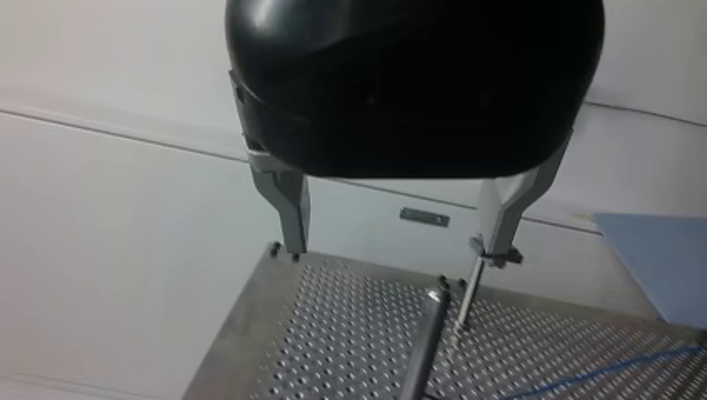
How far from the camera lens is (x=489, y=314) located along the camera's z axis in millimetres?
642

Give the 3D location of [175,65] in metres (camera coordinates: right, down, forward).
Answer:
(-0.464, -0.380, 1.286)

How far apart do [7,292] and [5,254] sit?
0.10m

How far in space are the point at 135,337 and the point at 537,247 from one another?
1.00 meters

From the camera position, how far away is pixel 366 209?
1.17 m

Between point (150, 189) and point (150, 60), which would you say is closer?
point (150, 189)

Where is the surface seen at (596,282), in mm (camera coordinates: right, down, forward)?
(566, 160, 1216)

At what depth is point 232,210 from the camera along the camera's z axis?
1.17 metres

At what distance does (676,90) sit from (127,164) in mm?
1382

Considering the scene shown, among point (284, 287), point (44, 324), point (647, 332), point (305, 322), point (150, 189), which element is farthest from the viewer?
point (44, 324)

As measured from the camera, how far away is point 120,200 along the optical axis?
1.17 meters

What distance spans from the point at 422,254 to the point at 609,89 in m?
0.67

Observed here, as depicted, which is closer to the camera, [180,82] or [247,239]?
[247,239]

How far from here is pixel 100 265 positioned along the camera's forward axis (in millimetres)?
1206

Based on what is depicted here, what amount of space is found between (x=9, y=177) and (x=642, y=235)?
57.10 inches

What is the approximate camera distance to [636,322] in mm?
730

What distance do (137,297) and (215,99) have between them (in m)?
0.53

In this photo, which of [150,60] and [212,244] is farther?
[150,60]

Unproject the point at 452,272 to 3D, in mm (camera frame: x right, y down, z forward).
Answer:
(224, 136, 1214)

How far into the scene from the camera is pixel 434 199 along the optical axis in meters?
1.17

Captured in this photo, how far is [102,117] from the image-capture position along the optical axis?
1.27 meters

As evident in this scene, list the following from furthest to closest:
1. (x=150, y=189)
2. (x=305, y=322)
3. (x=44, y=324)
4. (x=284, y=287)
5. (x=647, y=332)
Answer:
(x=44, y=324), (x=150, y=189), (x=647, y=332), (x=284, y=287), (x=305, y=322)

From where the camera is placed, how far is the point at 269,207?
1.17 metres
